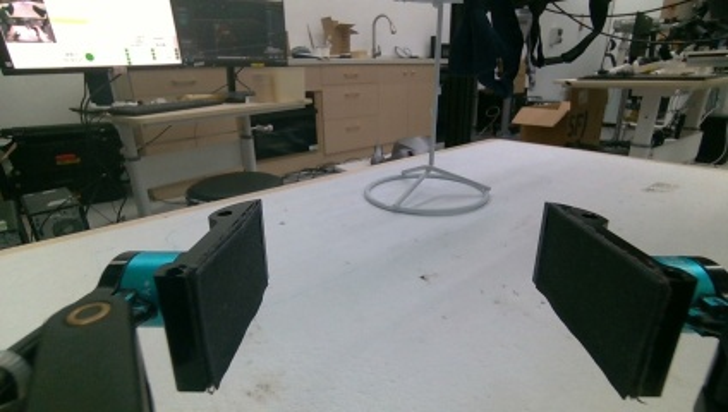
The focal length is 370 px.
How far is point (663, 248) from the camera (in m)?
0.289
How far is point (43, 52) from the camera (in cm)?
124.0
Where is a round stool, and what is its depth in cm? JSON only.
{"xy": [236, 184], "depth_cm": 123.0}
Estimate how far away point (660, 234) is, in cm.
31.1
